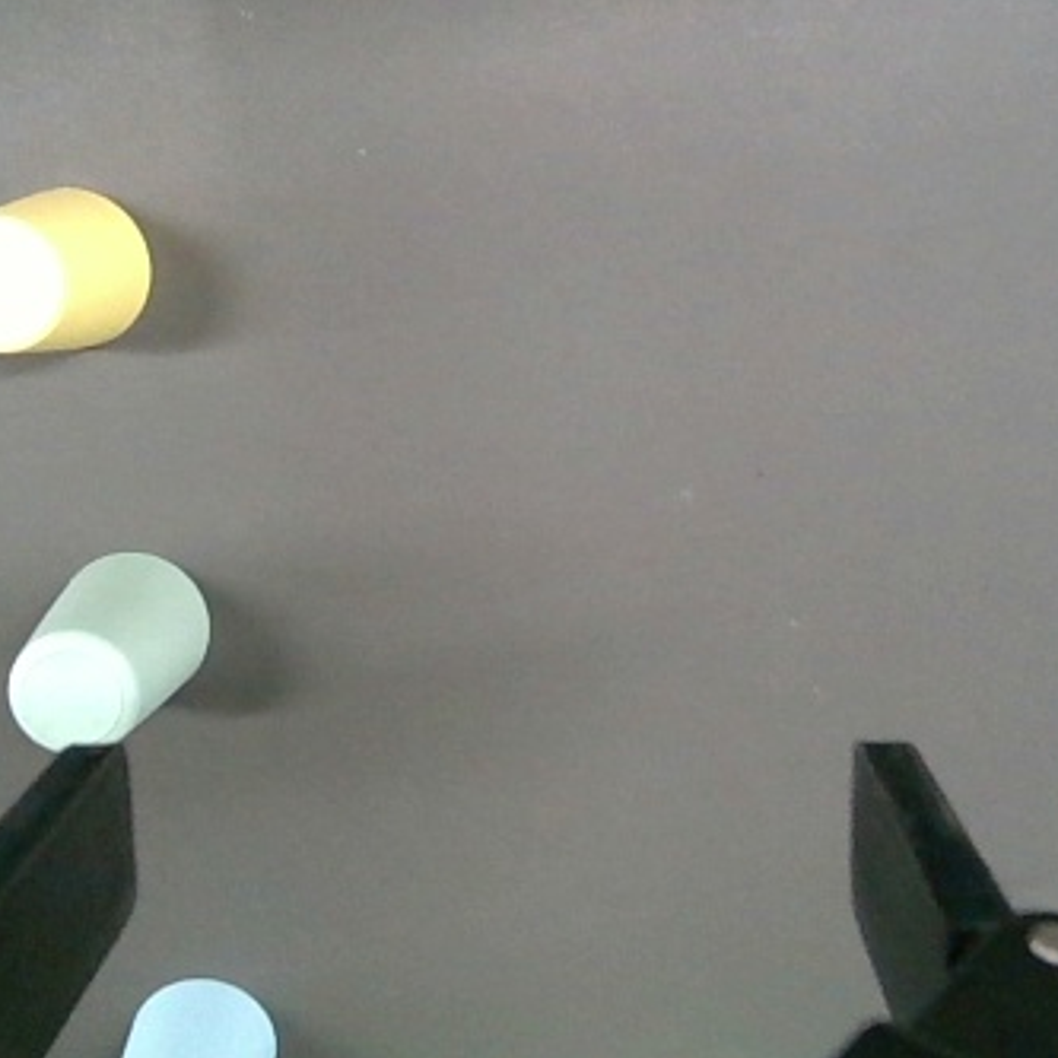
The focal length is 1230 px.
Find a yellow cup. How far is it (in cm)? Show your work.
Location: (49, 271)
Edges: (14, 201), (64, 349)
Size in the image = sqrt((64 - 14)^2 + (349 - 201)^2) = 156 px
True size ≈ 6.5 cm
Depth = focal length * true size / size in the image = 1230 * 6.5 / 156 = 51.2 cm
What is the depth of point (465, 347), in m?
0.590
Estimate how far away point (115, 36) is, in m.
0.565
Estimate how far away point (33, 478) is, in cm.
59.4
